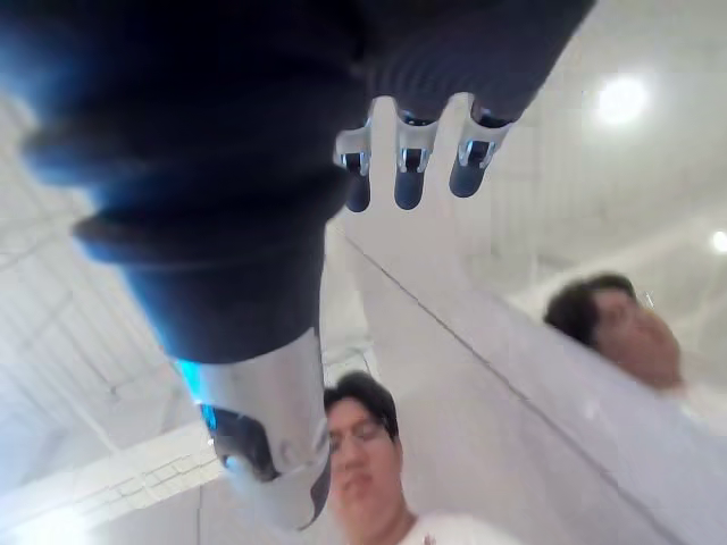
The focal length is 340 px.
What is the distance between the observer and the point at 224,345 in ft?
0.24

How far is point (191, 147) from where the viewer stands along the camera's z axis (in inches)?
1.93

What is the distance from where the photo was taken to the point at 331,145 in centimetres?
6.9

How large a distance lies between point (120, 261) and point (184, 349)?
23mm

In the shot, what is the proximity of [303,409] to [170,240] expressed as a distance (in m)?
0.07

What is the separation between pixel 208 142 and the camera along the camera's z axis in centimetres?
5.0

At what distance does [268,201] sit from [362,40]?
36 millimetres

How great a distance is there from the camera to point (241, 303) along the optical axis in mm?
69

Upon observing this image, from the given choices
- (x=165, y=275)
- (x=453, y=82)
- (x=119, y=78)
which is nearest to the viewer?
(x=119, y=78)

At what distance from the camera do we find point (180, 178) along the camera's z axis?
0.171 ft

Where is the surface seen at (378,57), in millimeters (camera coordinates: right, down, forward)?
(5, -48, 72)

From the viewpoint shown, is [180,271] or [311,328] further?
[311,328]

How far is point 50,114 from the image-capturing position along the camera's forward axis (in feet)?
0.15

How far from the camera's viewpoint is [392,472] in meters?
0.57

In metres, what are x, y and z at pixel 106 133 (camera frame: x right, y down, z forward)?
(-0.033, -0.020, 0.046)

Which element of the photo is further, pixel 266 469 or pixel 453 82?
pixel 266 469

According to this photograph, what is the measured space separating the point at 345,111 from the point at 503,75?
4.3 centimetres

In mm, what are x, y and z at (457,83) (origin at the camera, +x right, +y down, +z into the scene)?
(26, -51, 87)

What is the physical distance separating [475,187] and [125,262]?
6.80 inches

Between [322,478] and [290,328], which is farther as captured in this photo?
[322,478]

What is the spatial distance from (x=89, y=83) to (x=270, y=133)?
0.92 inches

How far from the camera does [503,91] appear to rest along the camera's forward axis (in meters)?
0.09

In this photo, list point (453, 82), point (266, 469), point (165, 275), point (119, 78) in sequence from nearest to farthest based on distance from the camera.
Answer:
point (119, 78)
point (165, 275)
point (453, 82)
point (266, 469)
